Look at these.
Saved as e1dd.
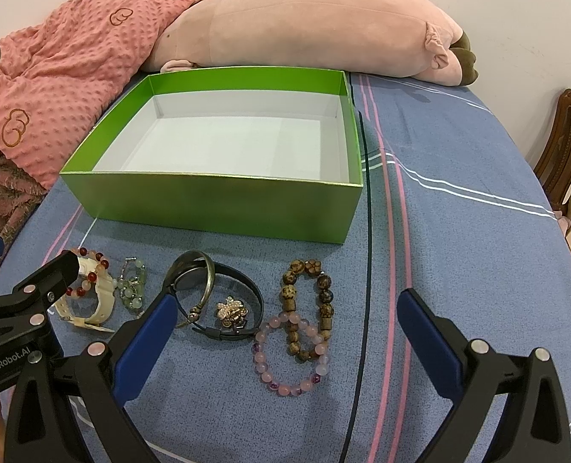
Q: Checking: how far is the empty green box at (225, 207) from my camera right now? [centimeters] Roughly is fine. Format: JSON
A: {"answer_cm": 20}
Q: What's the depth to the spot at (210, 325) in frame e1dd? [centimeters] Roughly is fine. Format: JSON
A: {"answer_cm": 18}
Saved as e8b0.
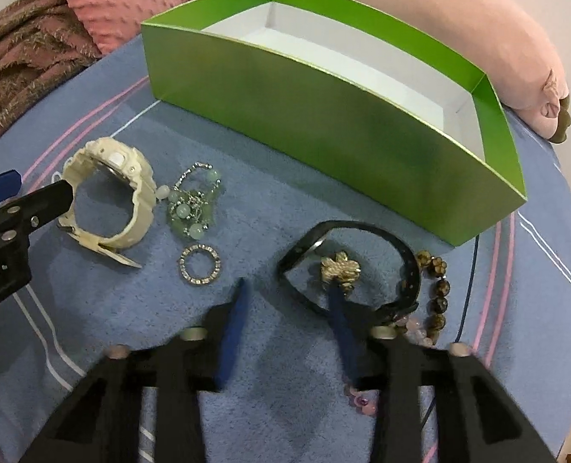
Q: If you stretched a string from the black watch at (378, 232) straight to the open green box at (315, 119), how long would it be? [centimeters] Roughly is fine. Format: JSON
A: {"answer_cm": 8}
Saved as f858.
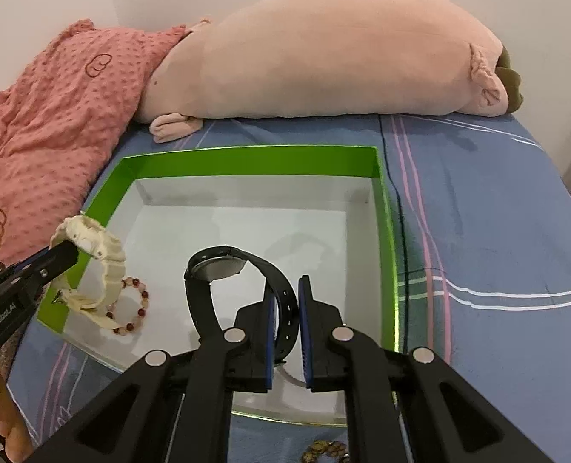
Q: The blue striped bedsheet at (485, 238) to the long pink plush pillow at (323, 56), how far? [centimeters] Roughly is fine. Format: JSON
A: {"answer_cm": 29}
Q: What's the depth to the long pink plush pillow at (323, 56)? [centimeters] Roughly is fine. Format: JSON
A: {"answer_cm": 28}
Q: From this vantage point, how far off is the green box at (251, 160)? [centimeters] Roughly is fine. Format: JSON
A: {"answer_cm": 24}
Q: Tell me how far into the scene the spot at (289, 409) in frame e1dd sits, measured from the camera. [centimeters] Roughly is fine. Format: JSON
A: {"answer_cm": 15}
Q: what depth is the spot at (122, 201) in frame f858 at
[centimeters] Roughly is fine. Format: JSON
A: {"answer_cm": 26}
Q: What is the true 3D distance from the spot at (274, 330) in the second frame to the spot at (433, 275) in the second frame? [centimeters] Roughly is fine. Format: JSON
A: {"answer_cm": 11}
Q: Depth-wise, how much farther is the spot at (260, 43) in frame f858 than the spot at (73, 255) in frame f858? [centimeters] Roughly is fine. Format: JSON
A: {"answer_cm": 15}
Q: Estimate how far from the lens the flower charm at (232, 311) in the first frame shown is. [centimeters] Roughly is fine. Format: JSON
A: {"answer_cm": 18}
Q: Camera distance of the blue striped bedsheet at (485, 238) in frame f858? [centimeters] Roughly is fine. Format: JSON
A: {"answer_cm": 22}
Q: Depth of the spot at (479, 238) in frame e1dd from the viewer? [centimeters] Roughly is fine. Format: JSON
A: {"answer_cm": 23}
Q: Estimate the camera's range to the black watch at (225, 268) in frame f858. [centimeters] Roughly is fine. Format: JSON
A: {"answer_cm": 14}
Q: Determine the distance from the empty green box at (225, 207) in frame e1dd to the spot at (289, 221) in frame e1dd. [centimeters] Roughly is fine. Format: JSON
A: {"answer_cm": 5}
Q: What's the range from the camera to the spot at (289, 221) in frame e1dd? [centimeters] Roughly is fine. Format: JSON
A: {"answer_cm": 20}
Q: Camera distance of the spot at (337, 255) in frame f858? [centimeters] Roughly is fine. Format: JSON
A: {"answer_cm": 23}
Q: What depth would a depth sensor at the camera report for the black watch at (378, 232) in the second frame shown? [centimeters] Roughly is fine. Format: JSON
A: {"answer_cm": 16}
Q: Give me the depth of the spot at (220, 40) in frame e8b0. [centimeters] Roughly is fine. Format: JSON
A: {"answer_cm": 11}
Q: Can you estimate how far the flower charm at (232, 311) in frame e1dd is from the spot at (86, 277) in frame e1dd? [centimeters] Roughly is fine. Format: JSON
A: {"answer_cm": 13}
